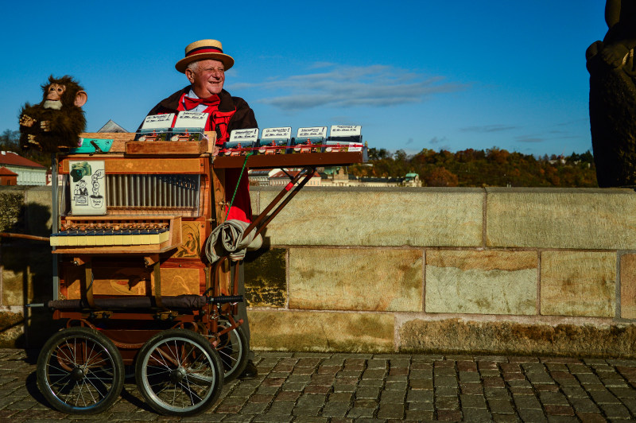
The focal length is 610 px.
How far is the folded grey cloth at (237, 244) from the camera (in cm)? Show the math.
Endpoints: (205, 242), (262, 242)
Real size ≈ 38.8 cm
Size in the image = 262 - 205 = 57 px
Depth = focal length * real size / size in the image = 610 * 38.8 / 57 = 415.2 cm
